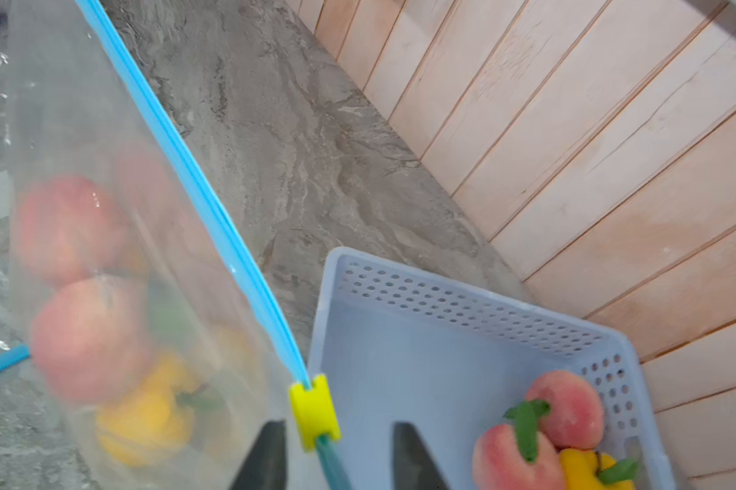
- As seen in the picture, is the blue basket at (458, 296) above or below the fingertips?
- Above
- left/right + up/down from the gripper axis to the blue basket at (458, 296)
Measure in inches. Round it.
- Right by 4 inches and down by 8 inches
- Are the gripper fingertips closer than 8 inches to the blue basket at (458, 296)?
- No
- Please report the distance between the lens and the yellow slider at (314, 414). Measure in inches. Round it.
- 4 inches
